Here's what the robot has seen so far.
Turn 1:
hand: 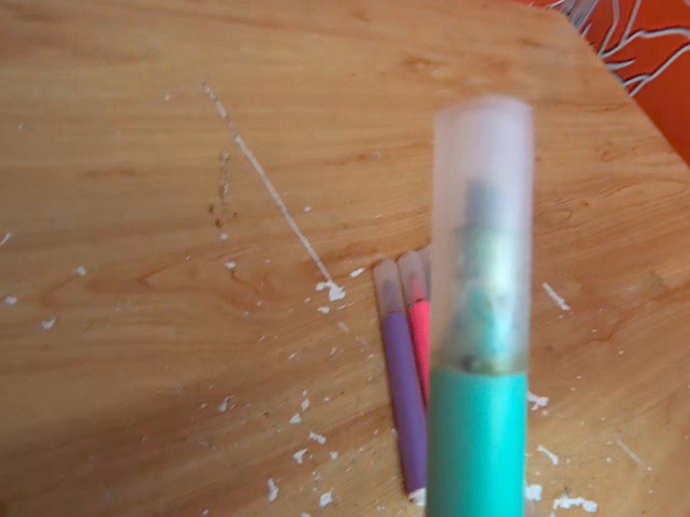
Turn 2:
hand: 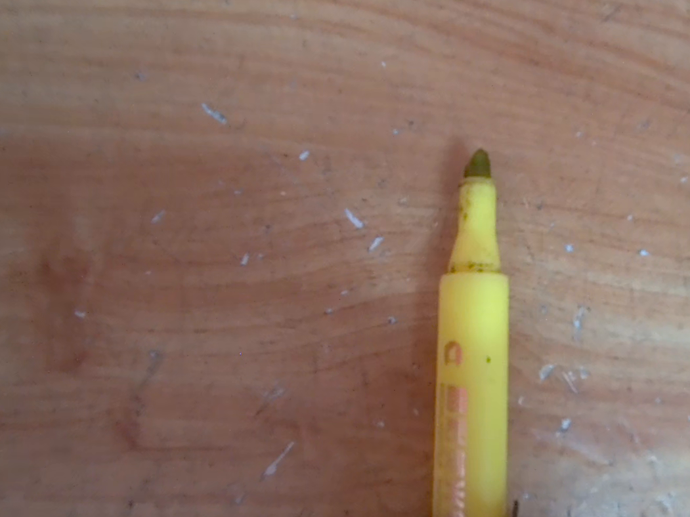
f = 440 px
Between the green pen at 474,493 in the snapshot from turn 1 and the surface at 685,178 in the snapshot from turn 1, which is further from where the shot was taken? the surface at 685,178 in the snapshot from turn 1
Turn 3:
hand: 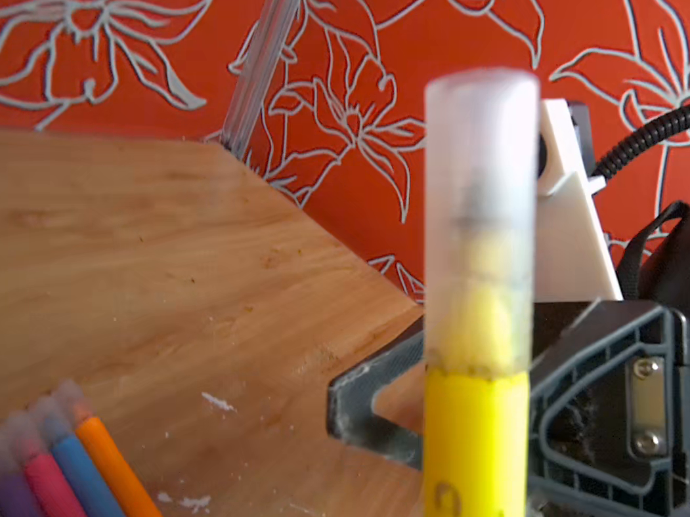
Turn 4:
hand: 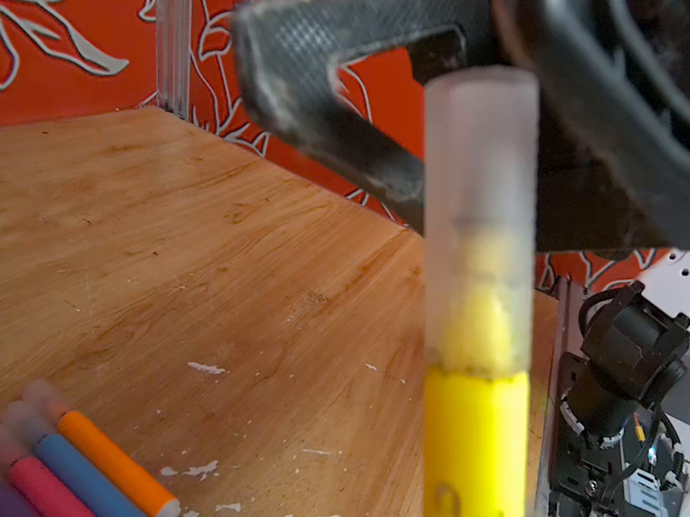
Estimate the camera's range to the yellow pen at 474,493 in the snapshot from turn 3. roughly 5.4 centimetres
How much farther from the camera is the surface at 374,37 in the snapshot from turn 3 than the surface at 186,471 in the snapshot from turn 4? 43.9 centimetres
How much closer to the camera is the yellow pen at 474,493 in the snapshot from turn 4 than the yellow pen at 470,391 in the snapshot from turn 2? 2.6 centimetres
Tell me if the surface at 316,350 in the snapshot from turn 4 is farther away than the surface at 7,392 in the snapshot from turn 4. yes
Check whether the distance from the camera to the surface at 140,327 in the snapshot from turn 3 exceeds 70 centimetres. no
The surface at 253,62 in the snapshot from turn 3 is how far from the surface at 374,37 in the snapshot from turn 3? roughly 22.9 centimetres
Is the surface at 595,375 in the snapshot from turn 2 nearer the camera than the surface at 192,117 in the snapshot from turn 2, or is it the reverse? the surface at 595,375 in the snapshot from turn 2
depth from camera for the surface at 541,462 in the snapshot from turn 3 roughly 9.2 centimetres
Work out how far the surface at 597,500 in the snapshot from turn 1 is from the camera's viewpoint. roughly 23.1 centimetres
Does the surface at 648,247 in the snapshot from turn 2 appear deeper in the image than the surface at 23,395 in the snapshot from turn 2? no
